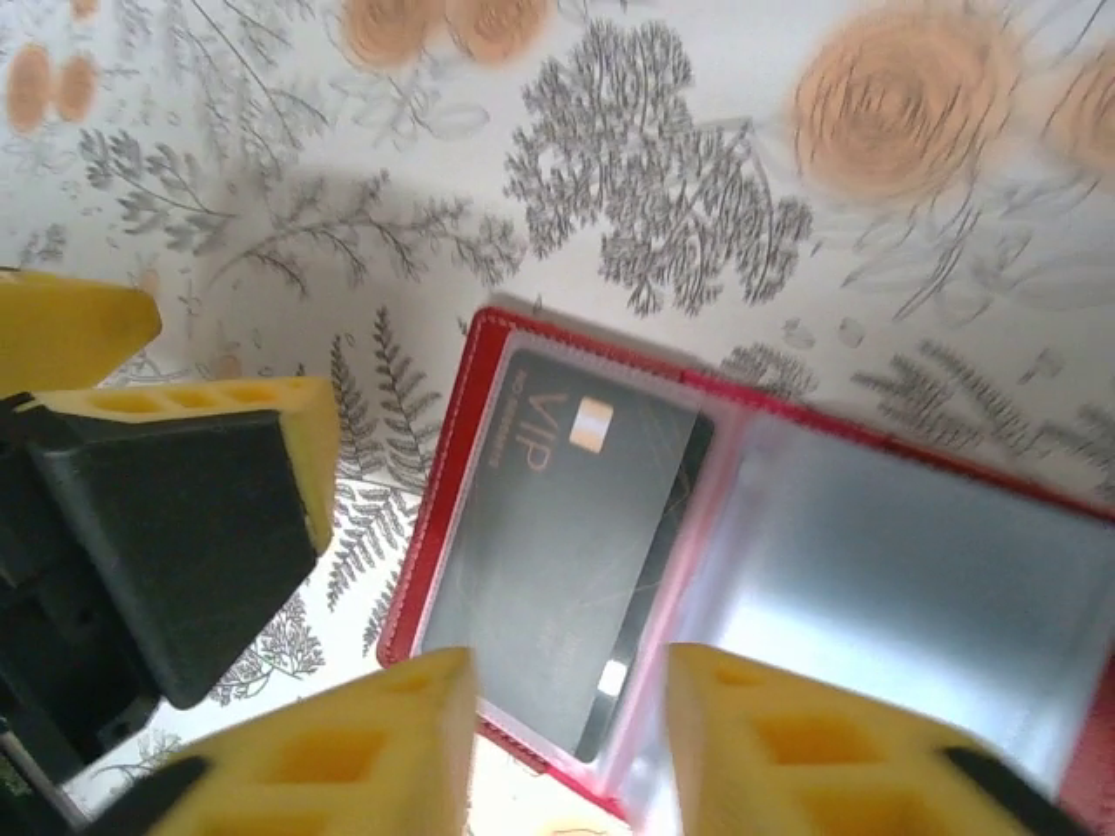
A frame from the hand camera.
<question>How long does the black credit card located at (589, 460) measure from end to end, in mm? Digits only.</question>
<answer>86</answer>
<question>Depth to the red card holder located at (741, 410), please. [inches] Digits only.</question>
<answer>5.8</answer>
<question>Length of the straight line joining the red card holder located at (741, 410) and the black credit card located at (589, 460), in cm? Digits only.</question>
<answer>3.6</answer>
